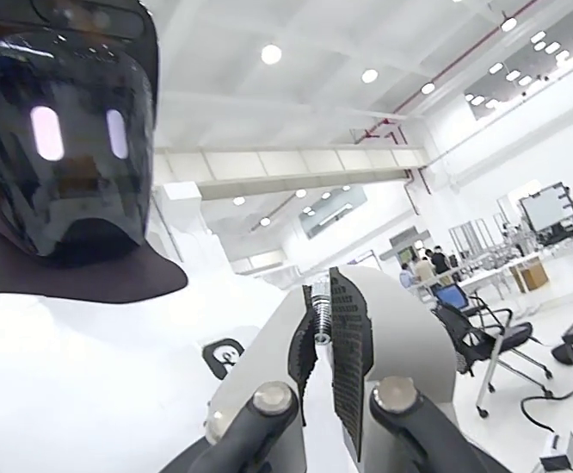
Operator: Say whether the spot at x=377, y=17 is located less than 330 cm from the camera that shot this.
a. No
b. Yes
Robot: a
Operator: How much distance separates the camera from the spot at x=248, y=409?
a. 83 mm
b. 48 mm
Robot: a
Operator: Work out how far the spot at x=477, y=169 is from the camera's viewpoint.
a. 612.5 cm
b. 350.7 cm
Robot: a
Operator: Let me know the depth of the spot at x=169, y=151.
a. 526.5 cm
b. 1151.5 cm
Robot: a
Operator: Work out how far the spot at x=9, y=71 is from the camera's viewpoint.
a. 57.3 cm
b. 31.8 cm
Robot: b
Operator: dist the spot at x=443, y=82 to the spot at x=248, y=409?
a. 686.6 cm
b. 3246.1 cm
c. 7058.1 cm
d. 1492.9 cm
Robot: a
